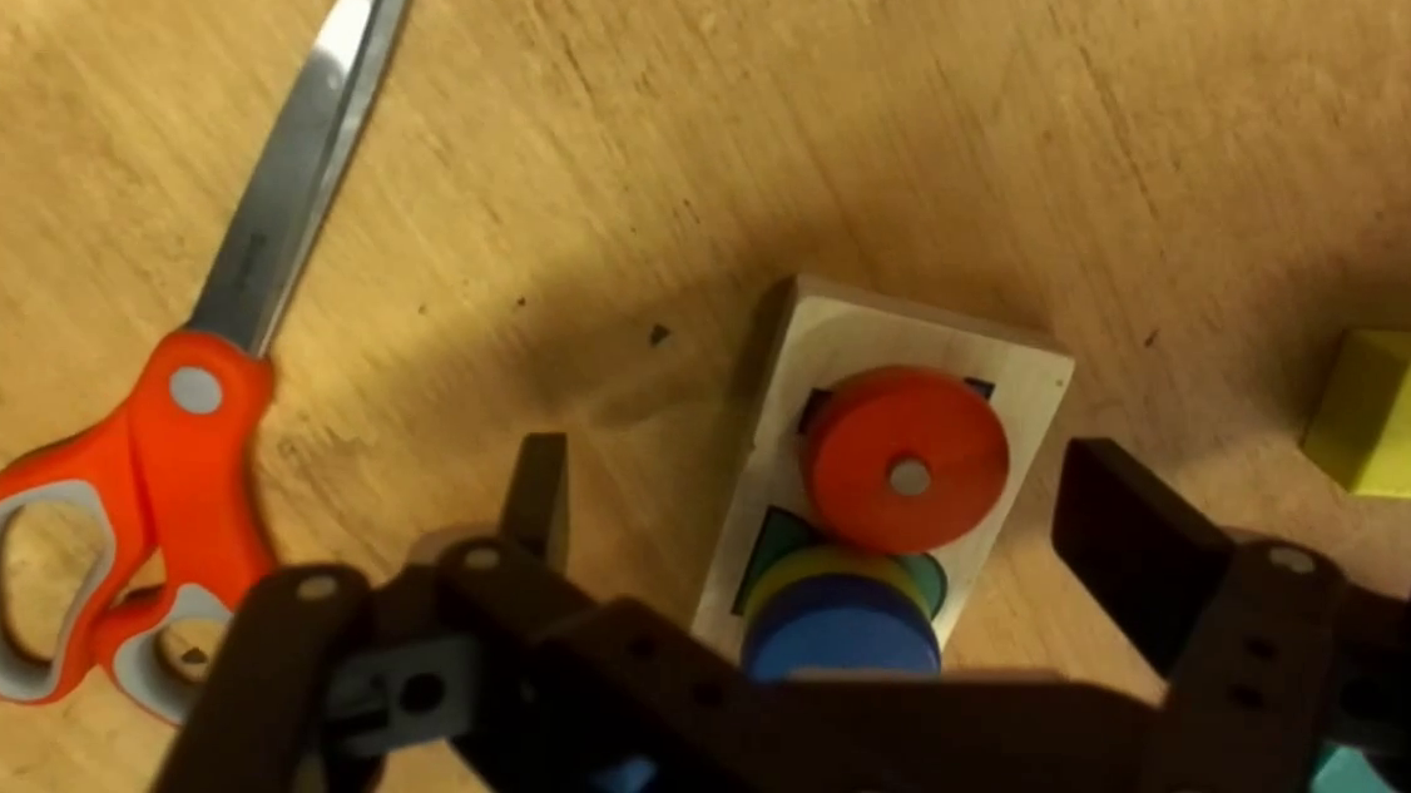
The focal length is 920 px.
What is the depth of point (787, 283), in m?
0.178
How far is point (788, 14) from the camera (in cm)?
15.9
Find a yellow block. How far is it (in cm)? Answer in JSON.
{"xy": [1372, 440], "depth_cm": 16.8}
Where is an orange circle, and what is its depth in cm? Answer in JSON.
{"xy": [899, 415], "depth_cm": 16.4}
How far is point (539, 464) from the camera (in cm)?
14.2
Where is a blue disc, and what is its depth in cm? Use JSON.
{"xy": [837, 621], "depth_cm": 16.9}
